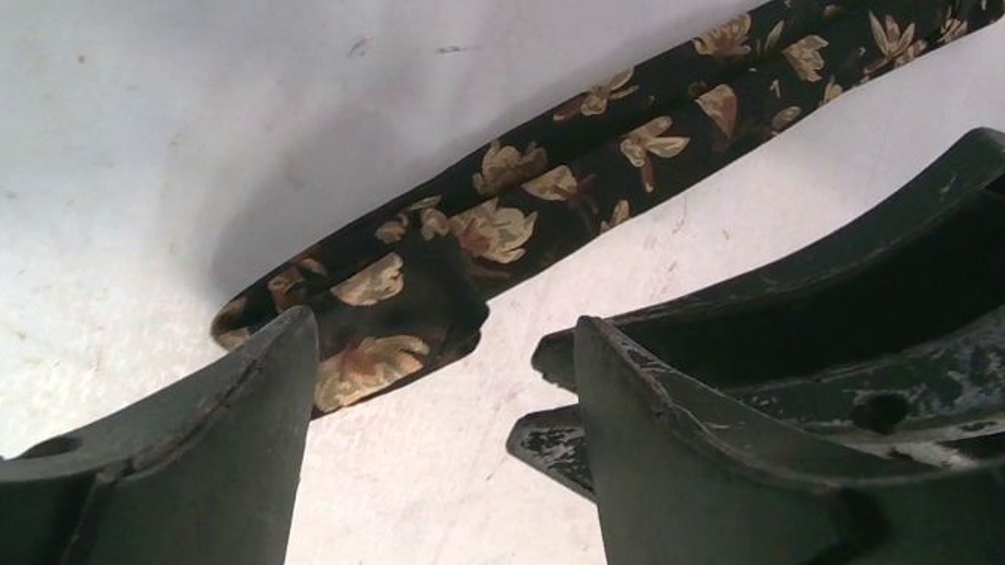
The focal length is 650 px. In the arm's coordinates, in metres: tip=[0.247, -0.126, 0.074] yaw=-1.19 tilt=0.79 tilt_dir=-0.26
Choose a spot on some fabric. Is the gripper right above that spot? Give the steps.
Fabric: pixel (400, 278)
Where the gripper would land: (393, 300)
Offset right in the image ~ 0.002 m
Offset up in the image ~ 0.005 m
Image right, in the arm's axes = (cos(yaw), sin(yaw)) = (cos(-1.19), sin(-1.19)) = (0.372, -0.928)
Image up, in the arm's axes = (-sin(yaw), cos(yaw)) = (0.928, 0.372)
Move = offset right * image right + offset up * image up = 0.002 * (0.372, -0.928) + 0.005 * (0.928, 0.372) = (0.005, 0.000) m
New position = tip + move = (0.247, -0.126) + (0.005, 0.000) = (0.252, -0.126) m
Distance to move = sqrt(0.005**2 + 0.000**2) = 0.005 m
Lined up (within 0.02 m)? 0.005 < 0.02, so yes
